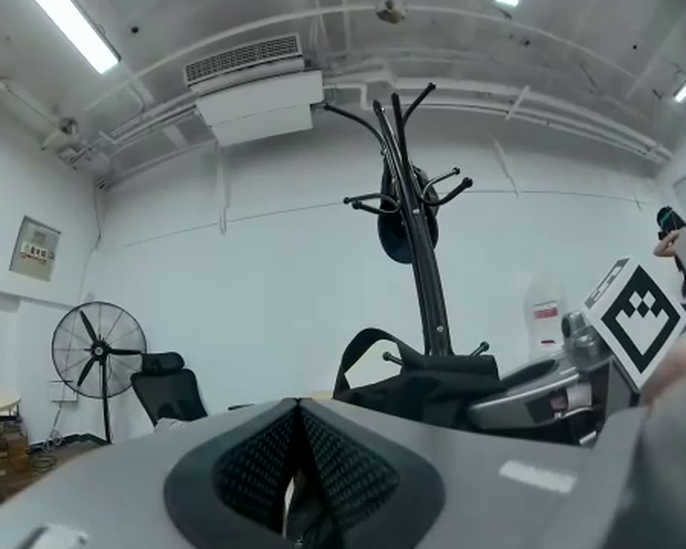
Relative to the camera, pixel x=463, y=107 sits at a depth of 1.64 metres.
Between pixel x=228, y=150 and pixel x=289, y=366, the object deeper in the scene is pixel x=228, y=150.
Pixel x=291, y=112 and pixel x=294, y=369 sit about 1.94 metres from each other.
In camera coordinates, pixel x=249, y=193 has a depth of 1.80 metres.
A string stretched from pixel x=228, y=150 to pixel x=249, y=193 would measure 0.61 metres.
